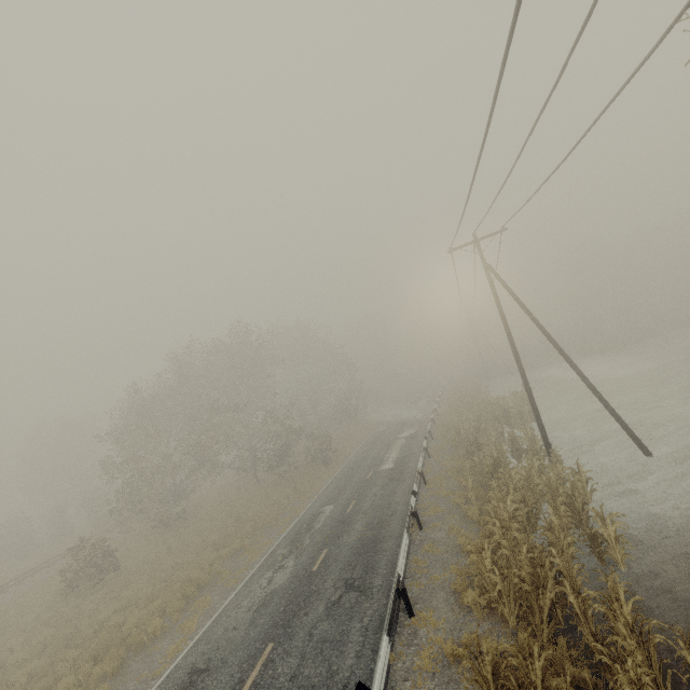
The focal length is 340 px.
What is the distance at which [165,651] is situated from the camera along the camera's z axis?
40.4 feet

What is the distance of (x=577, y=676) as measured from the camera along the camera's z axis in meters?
7.14

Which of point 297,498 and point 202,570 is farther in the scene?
point 297,498

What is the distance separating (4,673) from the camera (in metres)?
14.1

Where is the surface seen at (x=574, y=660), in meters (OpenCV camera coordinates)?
(4.83, 6.65, 7.28)

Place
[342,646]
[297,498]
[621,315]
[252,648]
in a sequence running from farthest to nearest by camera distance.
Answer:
1. [621,315]
2. [297,498]
3. [252,648]
4. [342,646]

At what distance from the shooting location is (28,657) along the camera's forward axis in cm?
1452

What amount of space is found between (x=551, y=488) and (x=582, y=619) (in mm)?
6021

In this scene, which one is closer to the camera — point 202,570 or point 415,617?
point 415,617

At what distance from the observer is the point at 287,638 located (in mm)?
10516

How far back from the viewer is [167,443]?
2872cm

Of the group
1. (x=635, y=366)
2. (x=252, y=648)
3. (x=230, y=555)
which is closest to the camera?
(x=252, y=648)

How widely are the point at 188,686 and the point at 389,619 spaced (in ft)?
20.7

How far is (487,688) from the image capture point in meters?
6.74

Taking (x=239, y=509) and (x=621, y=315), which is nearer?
(x=239, y=509)
